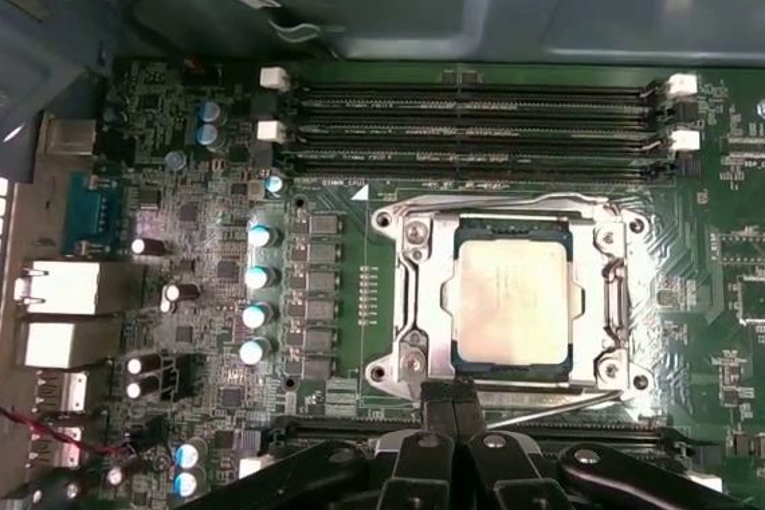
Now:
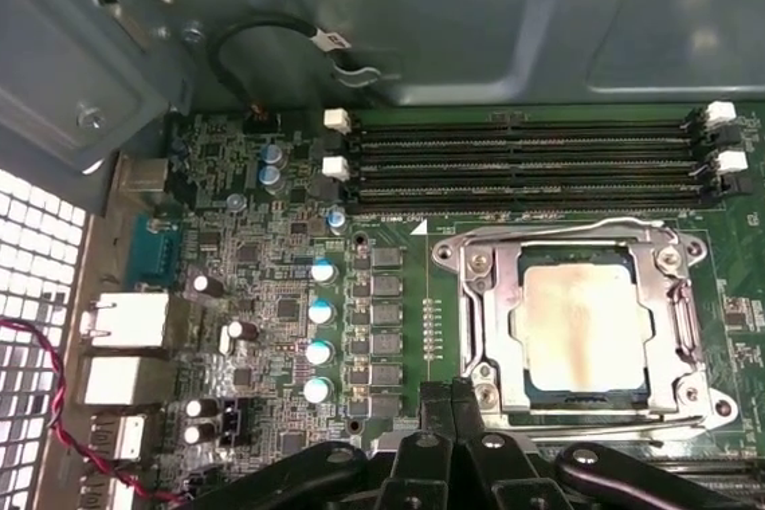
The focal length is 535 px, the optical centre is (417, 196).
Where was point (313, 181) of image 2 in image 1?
[252, 142]
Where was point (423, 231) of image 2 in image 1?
[364, 197]
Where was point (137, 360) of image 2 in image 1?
[72, 327]
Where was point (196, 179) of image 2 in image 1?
[134, 133]
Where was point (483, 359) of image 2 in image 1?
[414, 327]
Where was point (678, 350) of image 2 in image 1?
[605, 328]
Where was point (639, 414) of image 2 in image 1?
[559, 386]
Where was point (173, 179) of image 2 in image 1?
[105, 139]
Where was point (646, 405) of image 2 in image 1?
[566, 379]
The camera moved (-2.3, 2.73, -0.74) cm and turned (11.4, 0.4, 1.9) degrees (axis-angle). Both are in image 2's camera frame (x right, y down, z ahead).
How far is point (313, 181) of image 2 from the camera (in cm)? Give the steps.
Same point in image 1: (252, 142)
Lens distortion: small
Without the rotation = (252, 142) rotated by (-11.4, -0.4, -1.9) degrees = (248, 254)
Shift in y = 254 - 181 = 73 px
Pixels from centre = 254 - 196 = 58 px
Depth = (focal length · move down - pixels from centre · move ahead) / shift = (535 · 2.73 - 58 · (-0.74)) / 73 = (1460.55 - (-42.92)) / 73 = 1503.47 / 73 = 20.6 cm
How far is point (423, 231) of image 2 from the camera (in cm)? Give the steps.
Same point in image 1: (364, 197)
Lens distortion: small
Without the rotation = (364, 197) rotated by (-11.4, -0.4, -1.9) degrees = (361, 307)
Shift in y = 307 - 231 = 76 px
Pixels from centre = 307 - 196 = 111 px
Depth = (focal length · move down - pixels from centre · move ahead) / shift = (535 · 2.73 - 111 · (-0.74)) / 76 = (1460.55 - (-82.14)) / 76 = 1542.69 / 76 = 20.3 cm
